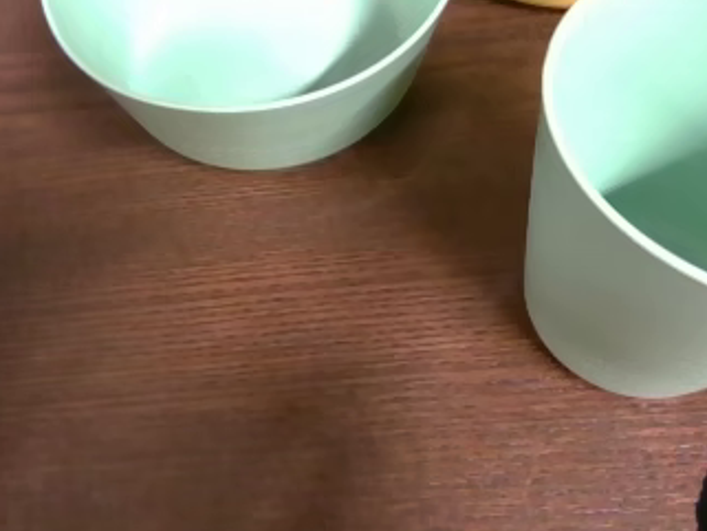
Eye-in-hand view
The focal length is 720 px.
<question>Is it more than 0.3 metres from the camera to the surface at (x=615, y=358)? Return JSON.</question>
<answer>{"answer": false}</answer>
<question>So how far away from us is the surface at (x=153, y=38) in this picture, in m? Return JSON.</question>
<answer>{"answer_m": 0.239}</answer>
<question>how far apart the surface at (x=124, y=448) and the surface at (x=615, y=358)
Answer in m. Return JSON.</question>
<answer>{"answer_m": 0.123}</answer>
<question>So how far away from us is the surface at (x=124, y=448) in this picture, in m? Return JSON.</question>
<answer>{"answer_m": 0.185}</answer>
